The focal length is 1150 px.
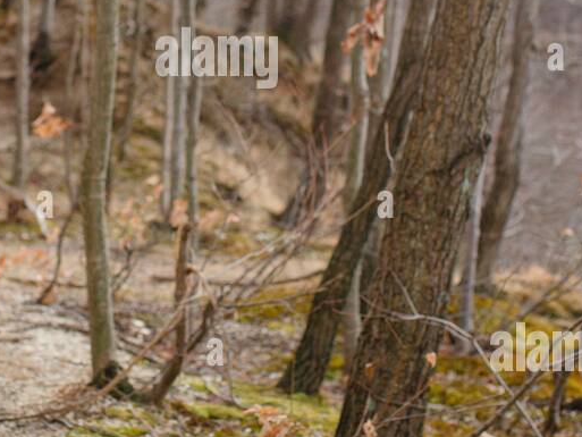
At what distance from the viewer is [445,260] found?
4.81m

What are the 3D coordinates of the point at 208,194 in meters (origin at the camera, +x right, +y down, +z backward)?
(-1.02, -0.30, -14.19)

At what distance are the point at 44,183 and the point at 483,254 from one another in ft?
20.8

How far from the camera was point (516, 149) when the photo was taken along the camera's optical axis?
9446mm

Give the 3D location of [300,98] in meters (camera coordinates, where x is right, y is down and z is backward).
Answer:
(0.13, -1.71, -16.33)

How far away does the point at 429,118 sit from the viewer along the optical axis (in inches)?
184

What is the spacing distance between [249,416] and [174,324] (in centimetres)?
76

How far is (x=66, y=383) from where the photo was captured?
20.7ft

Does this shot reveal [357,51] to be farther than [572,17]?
No

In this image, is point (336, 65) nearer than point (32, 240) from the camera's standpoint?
No

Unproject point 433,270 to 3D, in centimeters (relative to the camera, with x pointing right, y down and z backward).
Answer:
(58, 21, -481)

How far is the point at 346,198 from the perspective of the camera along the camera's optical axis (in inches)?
273

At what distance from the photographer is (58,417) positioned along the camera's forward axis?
5647 mm

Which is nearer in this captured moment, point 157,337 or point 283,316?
point 157,337

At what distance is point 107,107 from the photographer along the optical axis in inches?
221

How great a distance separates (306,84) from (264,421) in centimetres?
1295

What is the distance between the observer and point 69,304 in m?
8.40

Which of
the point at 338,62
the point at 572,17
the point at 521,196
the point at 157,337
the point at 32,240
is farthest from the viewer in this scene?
the point at 572,17

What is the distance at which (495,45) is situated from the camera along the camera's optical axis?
4.65 meters

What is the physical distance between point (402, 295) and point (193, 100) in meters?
5.53

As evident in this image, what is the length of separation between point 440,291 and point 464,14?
3.74 ft

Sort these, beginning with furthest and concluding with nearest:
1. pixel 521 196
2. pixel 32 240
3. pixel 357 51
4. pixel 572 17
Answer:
pixel 572 17 > pixel 521 196 > pixel 32 240 > pixel 357 51

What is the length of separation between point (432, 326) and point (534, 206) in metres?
18.4
